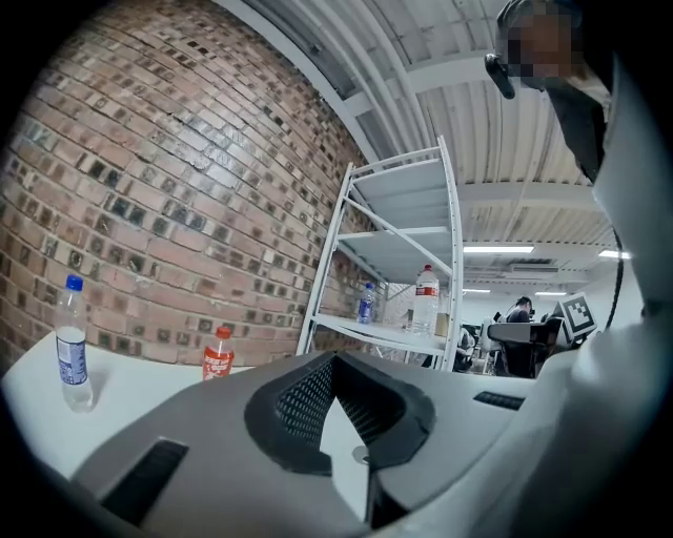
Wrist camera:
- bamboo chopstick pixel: Not in this picture.
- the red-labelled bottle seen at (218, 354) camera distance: 246 mm.
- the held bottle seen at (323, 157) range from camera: Can't see any held bottle.
